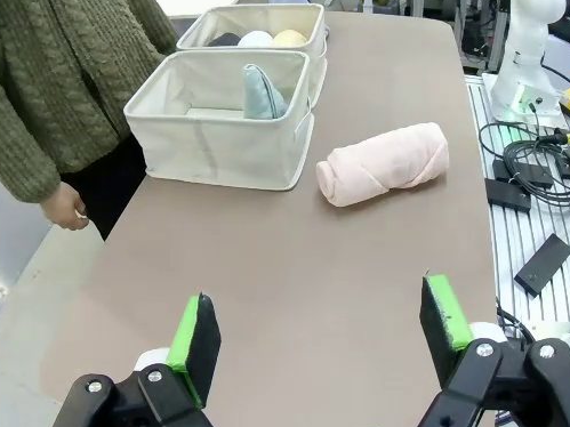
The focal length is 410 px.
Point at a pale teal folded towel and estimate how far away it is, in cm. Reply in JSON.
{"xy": [261, 94], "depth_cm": 58.5}
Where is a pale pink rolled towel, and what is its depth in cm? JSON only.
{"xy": [385, 163], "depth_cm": 60.3}
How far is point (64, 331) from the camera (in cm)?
51.8
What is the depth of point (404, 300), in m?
0.518
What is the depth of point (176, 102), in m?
0.811
